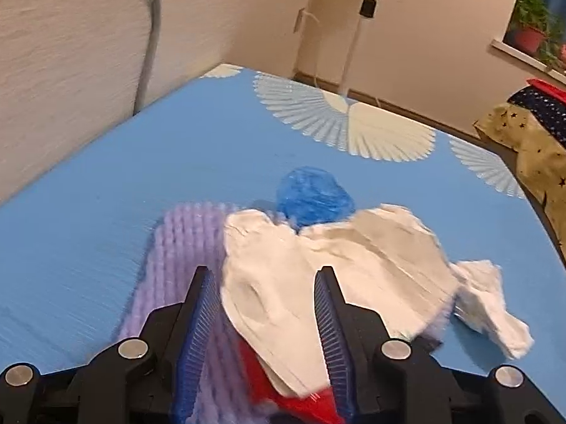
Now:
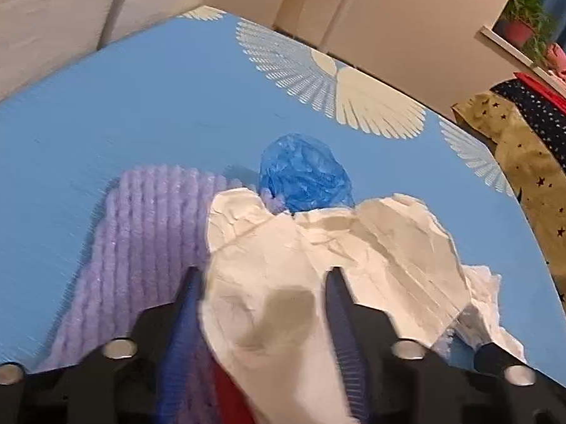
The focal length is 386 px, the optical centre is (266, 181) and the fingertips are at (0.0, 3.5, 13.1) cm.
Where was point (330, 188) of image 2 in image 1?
[335, 208]
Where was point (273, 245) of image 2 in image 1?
[280, 248]
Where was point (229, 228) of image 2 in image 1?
[241, 237]
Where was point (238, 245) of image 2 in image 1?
[253, 250]
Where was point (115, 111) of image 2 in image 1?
[154, 164]
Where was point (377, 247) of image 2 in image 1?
[371, 248]
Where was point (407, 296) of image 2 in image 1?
[400, 286]
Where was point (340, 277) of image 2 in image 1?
[331, 275]
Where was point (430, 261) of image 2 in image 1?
[417, 255]
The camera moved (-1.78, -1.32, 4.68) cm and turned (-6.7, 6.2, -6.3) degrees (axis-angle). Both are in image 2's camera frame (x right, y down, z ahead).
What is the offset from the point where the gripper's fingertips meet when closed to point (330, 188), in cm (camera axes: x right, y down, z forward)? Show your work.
In image 1: (335, 208)
Lens distortion: small
Corrected for the turn = (335, 208) rotated by (6.7, -6.2, 6.3) degrees = (292, 168)
Parallax in x = 292 − 330 = -38 px
Pixels from centre = 292 − 266 = 26 px
Depth = (focal length × move right − pixels from centre × move ahead) ÷ parallax = (386 × (-1.78) − 26 × 4.68) ÷ (-38) = (-687.08 − 121.68) ÷ (-38) = -808.76 ÷ (-38) = 21.3 cm
Right of the camera = (x − centre x) × depth ÷ focal length = (330 − 266) × 21.3 ÷ 386 = 3.5 cm
Down from the camera = (y − centre y) × depth ÷ focal length = (188 − 181) × 21.3 ÷ 386 = 0.4 cm
Offset = (right, down, depth) − fingertips = (3.5, 0.4, 21.3) − (0.0, 3.5, 13.1) = (3.5, -3.1, 8.2) cm
Is that point where the fingertips would close? no
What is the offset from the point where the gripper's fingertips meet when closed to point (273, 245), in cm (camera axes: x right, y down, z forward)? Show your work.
In image 1: (280, 248)
Lens distortion: small
Corrected for the turn = (280, 248) rotated by (6.7, -6.2, 6.3) degrees = (233, 201)
Parallax in y = 201 − 245 = -44 px
Pixels from centre = 201 − 181 = 20 px
Depth = (focal length × move down − pixels from centre × move ahead) ÷ parallax = (386 × (-1.32) − 20 × 4.68) ÷ (-44) = (-509.52 − 93.6) ÷ (-44) = -603.12 ÷ (-44) = 13.7 cm
Right of the camera = (x − centre x) × depth ÷ focal length = (273 − 266) × 13.7 ÷ 386 = 0.2 cm
Down from the camera = (y − centre y) × depth ÷ focal length = (245 − 181) × 13.7 ÷ 386 = 2.3 cm
Offset = (right, down, depth) − fingertips = (0.2, 2.3, 13.7) − (0.0, 3.5, 13.1) = (0.2, -1.2, 0.6) cm
Is that point where the fingertips would close? maybe
